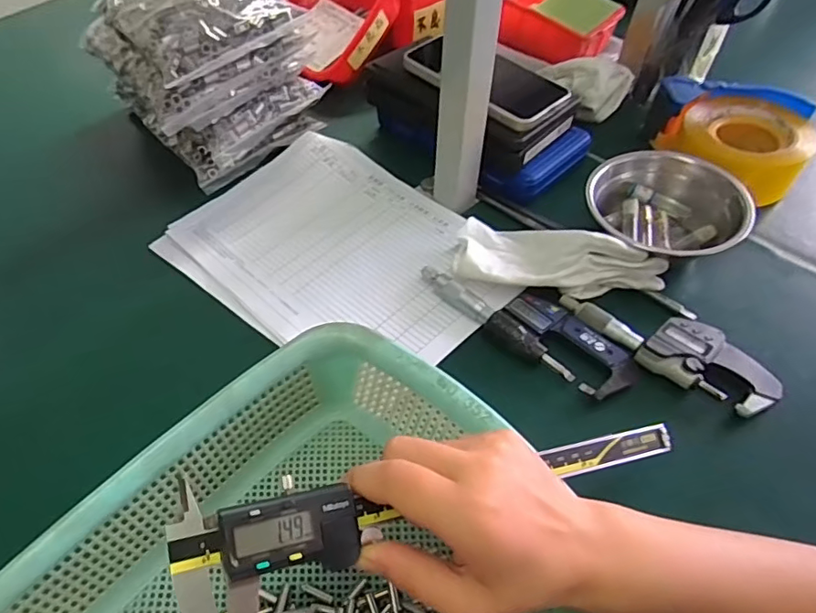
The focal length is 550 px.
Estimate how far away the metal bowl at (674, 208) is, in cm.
48.6
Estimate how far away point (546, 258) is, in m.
0.442
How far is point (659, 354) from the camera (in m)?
0.414
